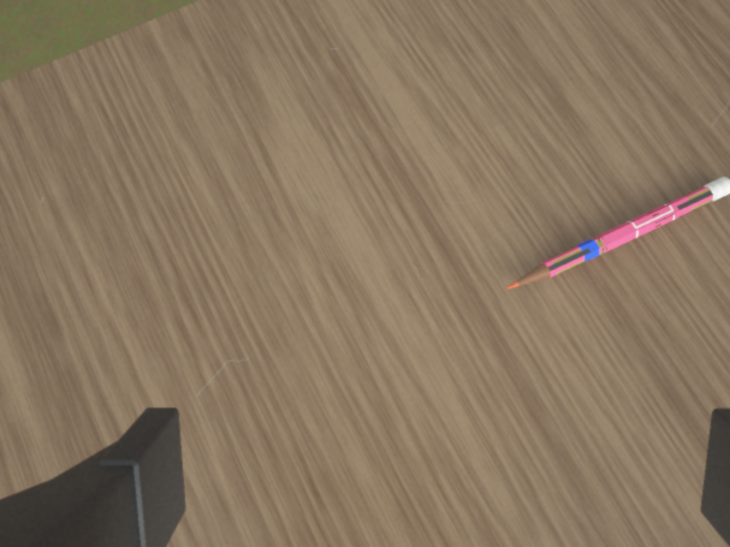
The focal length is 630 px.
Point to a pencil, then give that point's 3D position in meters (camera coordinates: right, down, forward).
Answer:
[627, 231], at (0.105, -0.017, 0.250)

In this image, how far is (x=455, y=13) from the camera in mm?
291

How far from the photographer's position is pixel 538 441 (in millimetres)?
233

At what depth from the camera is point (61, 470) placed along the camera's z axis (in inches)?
9.14

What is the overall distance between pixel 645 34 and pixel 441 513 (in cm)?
23.0

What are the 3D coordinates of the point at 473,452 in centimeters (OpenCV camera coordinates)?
(4.0, 6.6, 23.2)

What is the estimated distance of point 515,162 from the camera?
0.268 metres

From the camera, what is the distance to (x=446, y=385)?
240mm

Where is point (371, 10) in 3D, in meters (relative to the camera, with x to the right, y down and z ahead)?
(0.003, -0.122, 0.292)

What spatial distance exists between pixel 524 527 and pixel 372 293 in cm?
10.2

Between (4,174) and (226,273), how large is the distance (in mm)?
105

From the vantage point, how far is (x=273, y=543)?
224mm

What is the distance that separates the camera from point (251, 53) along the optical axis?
286 millimetres

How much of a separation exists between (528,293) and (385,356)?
0.063 meters

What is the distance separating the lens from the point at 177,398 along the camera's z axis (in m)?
0.240
